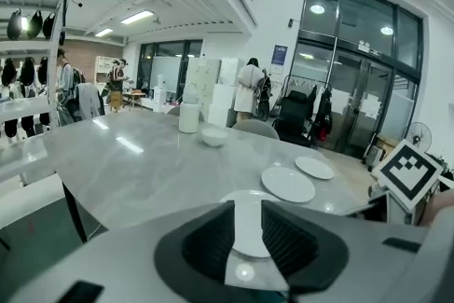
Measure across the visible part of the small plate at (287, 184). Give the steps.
True size ≈ 14.9 cm
Edges: (263, 172), (313, 197)
Apparent size = √((313 - 263)² + (197 - 172)²) = 56 px
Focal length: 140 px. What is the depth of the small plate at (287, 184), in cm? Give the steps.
Distance = focal length · true size / apparent size = 140 · 14.9 / 56 = 37.2 cm
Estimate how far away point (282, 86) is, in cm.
297.6
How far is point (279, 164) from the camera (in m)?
0.475
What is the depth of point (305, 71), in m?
2.953
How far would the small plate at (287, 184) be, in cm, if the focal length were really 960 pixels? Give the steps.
Distance = focal length · true size / apparent size = 960 · 14.9 / 56 = 255.4 cm
